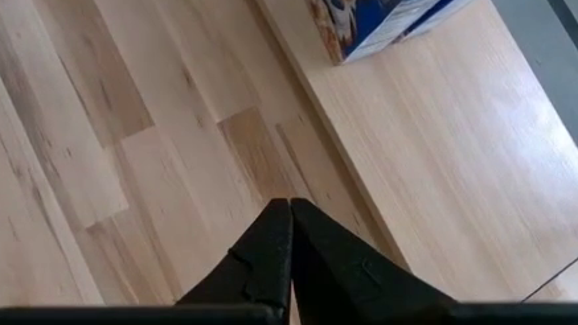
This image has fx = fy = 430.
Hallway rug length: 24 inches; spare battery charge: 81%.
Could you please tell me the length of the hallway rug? The hallway rug is 24 inches long.
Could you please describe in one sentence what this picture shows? A black gripper is seen from above, over a wood-plank floor and a smooth pale wooden surface, with part of a mostly blue printed box at the top edge.
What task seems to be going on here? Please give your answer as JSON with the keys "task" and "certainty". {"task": "possibly moving toward or away from a printed box on a pale wooden surface, with nothing visibly held", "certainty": "low"}
Find the depth of the surface at (214, 282). (in m) 0.064 meters
